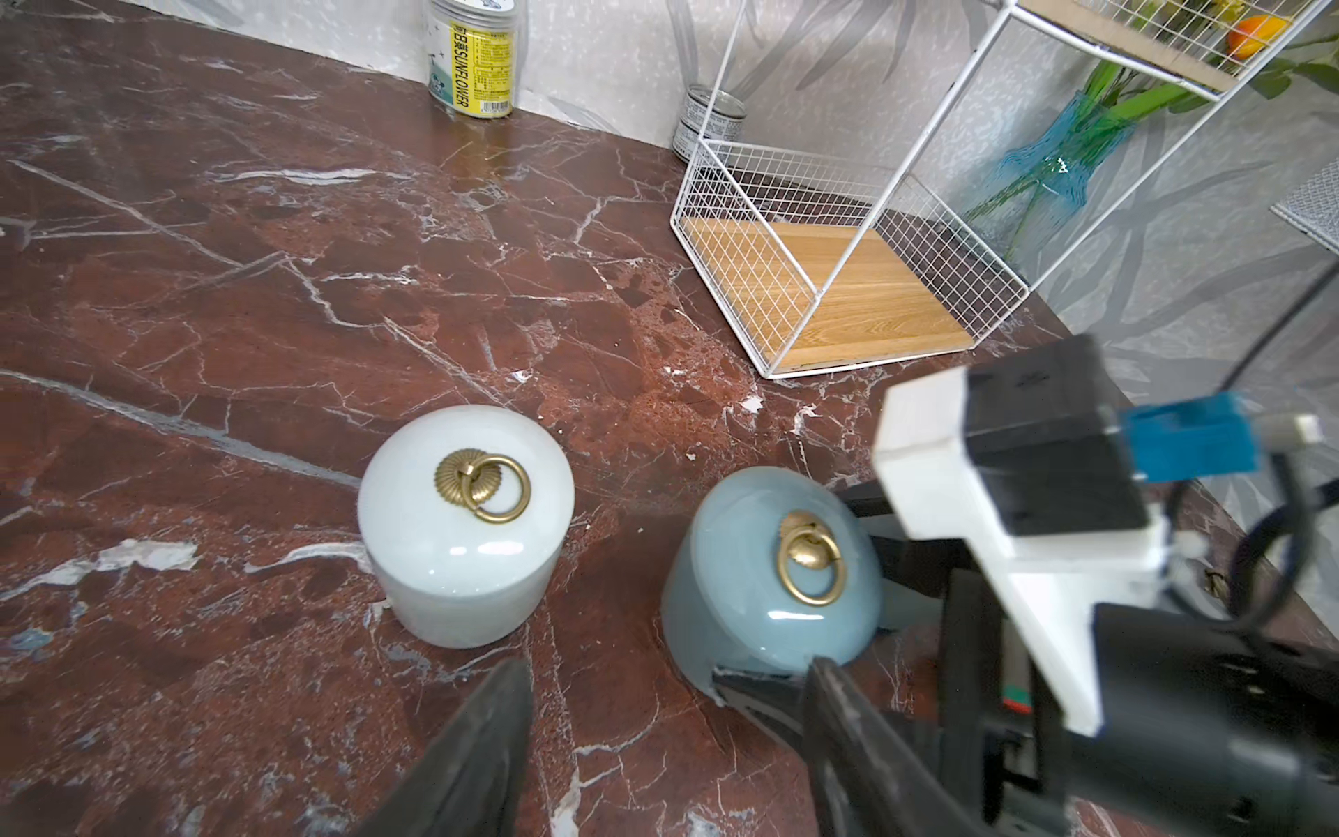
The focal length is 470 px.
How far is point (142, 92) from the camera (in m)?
0.35
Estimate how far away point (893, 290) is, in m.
0.52
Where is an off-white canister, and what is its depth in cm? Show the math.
Pixel: (462, 556)
Endpoints: (360, 487), (555, 558)
Size in the image = sqrt((555 - 360)^2 + (558 - 487)^2) = 208 px
Actual size: about 7.1 cm
Depth = focal length * actual size / size in the image = 470 * 7.1 / 208 = 16.0 cm
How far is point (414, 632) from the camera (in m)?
0.20
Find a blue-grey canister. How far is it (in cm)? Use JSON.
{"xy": [769, 600], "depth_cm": 15.9}
